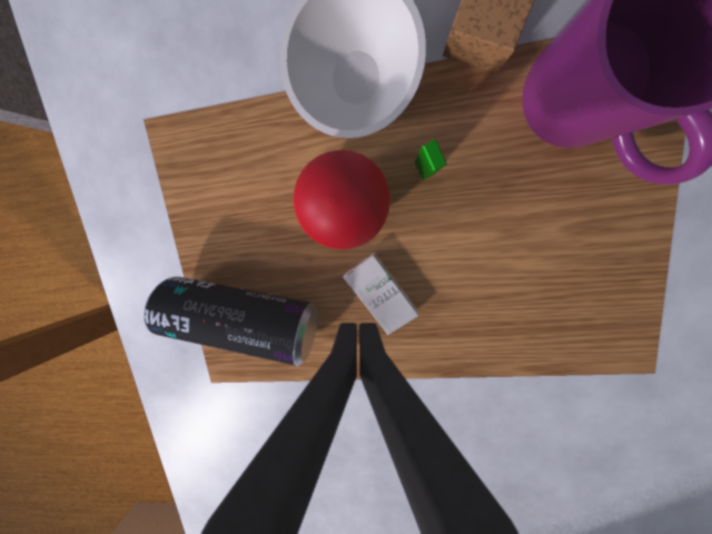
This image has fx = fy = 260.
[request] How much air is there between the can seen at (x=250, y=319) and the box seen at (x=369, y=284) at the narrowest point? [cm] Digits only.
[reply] 3.5
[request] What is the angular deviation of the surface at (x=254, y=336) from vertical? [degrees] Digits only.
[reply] 83
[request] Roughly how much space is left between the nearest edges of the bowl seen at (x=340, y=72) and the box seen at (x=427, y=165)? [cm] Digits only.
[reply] 2.8
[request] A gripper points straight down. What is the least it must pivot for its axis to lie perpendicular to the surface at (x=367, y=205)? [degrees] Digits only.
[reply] 38
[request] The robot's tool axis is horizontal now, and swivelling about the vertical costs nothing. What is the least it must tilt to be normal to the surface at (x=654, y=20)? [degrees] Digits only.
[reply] 1
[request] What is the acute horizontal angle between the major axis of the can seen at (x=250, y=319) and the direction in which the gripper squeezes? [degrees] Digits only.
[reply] 9
